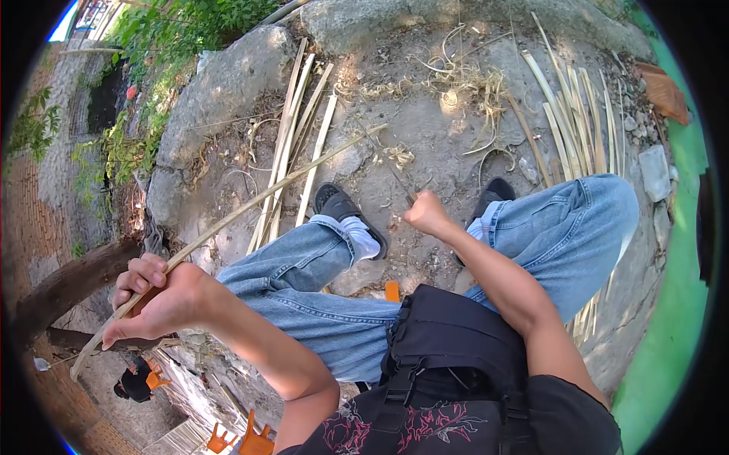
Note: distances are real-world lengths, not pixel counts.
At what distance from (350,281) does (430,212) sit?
1.337 feet

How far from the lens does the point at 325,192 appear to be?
2.256 feet

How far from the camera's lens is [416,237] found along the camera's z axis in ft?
2.217

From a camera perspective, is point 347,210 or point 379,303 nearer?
point 379,303

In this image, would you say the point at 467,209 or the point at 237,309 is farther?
the point at 467,209

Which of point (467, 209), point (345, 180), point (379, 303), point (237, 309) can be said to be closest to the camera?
point (237, 309)

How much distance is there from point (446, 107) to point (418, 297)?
0.547 metres

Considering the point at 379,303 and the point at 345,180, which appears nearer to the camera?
the point at 379,303

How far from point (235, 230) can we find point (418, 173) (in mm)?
679

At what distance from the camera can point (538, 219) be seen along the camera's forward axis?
0.340 m

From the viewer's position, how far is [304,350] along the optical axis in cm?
28.8

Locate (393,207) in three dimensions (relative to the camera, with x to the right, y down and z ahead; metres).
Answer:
(0.107, -0.061, 0.682)

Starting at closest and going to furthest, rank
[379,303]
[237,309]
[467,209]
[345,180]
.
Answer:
[237,309] → [379,303] → [467,209] → [345,180]

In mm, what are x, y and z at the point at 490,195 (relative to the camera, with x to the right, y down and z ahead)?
(360, -88, 557)

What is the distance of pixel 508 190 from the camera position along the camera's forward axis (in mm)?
545

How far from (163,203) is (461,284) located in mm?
1238

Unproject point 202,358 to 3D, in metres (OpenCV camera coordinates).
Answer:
(-1.030, 0.875, 1.127)

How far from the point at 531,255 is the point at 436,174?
1.274 feet

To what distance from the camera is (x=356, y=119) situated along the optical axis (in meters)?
0.659

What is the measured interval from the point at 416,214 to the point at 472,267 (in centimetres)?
14.2

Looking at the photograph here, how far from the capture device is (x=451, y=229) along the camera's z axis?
15.12 inches

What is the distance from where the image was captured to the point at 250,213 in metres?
0.792

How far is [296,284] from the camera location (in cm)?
40.2
